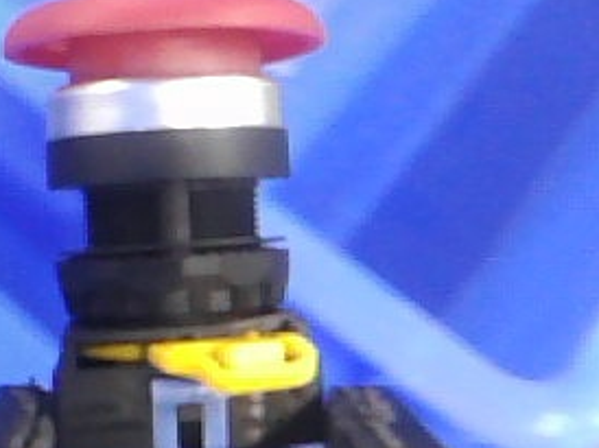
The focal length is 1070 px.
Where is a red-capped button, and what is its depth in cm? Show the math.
Location: (132, 33)
Endpoints: (4, 40), (321, 24)
Apparent span = √((321 - 4)² + (40 - 24)²) = 317 px
Actual span ≈ 3.3 cm
Distance = focal length · actual span / apparent span = 1070 · 3.3 / 317 = 11.1 cm
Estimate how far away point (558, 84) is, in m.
0.47
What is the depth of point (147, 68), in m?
0.11
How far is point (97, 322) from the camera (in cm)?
11.2
